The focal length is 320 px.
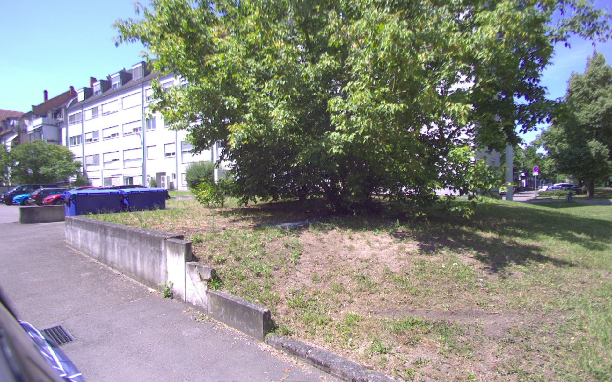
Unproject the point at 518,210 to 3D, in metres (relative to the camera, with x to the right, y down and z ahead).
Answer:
(5.37, 0.50, 7.85)

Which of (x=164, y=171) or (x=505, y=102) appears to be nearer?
(x=505, y=102)

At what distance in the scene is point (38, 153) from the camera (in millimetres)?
40871

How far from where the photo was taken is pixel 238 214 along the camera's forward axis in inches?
298

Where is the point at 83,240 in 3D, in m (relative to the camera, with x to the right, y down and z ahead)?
(-4.74, 1.08, 6.92)

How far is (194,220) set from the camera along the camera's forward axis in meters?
6.64

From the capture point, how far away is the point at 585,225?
6.28 metres

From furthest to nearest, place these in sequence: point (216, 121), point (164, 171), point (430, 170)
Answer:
1. point (164, 171)
2. point (216, 121)
3. point (430, 170)

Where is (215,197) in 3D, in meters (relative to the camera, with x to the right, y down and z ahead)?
(-2.16, 0.18, 7.99)

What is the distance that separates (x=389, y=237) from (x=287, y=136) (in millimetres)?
2649

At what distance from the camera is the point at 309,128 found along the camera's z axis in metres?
7.32

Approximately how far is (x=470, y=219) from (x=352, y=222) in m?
2.52

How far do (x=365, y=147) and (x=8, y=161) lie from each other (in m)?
48.9

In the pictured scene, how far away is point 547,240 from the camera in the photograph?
5.01 meters

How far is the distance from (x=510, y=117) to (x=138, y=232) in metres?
7.10

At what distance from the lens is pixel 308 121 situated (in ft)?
21.4

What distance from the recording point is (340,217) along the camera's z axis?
22.4ft

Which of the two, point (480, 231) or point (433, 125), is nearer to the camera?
point (480, 231)

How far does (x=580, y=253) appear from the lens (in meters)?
4.33

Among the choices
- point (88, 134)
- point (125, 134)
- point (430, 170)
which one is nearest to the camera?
point (430, 170)

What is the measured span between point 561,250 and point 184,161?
3119 cm

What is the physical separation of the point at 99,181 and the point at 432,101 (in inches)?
1852

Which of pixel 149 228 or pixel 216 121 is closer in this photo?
pixel 149 228
